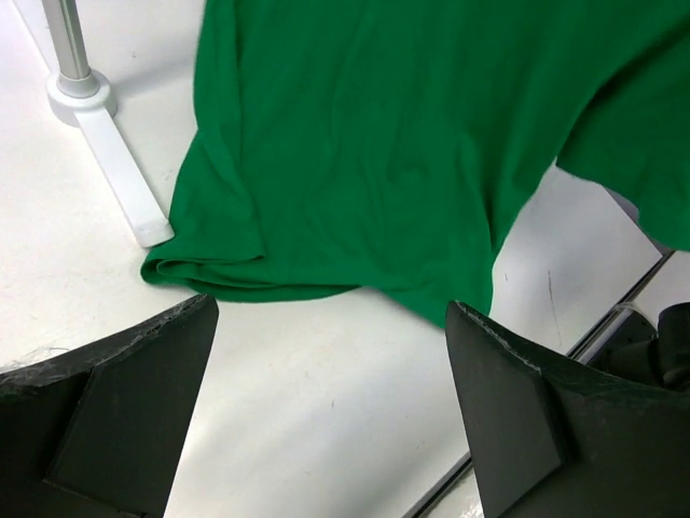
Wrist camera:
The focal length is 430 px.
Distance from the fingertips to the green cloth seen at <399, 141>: 30.4 cm.
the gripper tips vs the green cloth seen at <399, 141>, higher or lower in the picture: Lower.
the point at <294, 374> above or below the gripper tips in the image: Below.
